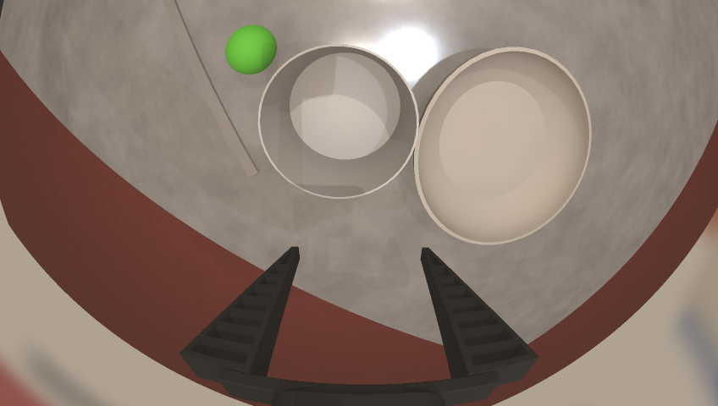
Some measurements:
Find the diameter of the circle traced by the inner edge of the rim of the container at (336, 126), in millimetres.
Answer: 92 mm.
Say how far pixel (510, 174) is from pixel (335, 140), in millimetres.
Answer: 168 mm.
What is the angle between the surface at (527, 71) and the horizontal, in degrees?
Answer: 45°.
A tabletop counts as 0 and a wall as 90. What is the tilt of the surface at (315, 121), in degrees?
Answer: 0°.
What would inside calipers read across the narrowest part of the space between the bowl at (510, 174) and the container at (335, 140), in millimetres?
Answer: 6 mm.
